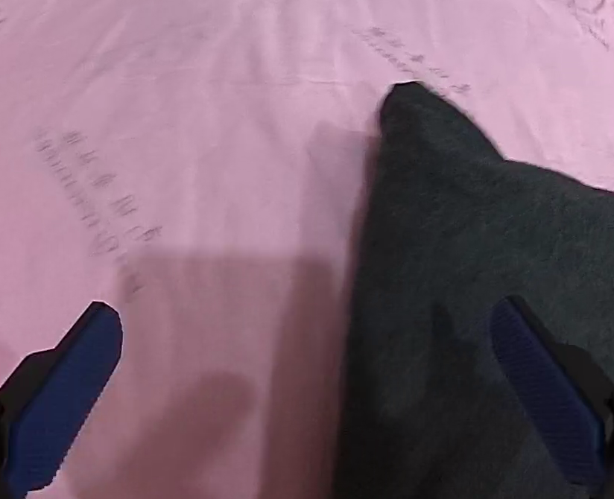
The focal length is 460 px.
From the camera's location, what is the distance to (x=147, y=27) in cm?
27.4

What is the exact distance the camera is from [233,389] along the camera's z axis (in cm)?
17.9

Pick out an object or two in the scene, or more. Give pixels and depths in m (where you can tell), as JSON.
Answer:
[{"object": "pink sheet", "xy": [82, 72], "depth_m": 0.248}, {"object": "dark grey pants", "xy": [568, 258]}]

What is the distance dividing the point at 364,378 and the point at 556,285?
0.10 meters

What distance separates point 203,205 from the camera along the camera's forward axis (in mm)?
215

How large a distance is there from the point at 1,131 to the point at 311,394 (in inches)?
8.79

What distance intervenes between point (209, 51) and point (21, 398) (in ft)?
0.82

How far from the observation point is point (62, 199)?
0.21 m

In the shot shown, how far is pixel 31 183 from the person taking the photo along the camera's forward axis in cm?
20.9

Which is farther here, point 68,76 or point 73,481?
point 68,76

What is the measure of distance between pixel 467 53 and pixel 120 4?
25.9 centimetres

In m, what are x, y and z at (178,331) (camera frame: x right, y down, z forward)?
(-0.054, 0.036, 0.187)

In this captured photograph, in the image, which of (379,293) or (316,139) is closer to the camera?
(379,293)

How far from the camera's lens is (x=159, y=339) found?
0.18m

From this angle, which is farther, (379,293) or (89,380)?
(379,293)

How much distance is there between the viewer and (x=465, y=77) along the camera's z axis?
276 millimetres

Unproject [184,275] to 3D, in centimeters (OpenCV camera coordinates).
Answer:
(-5.4, 1.2, 19.9)

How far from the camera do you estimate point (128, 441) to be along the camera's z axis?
0.16m
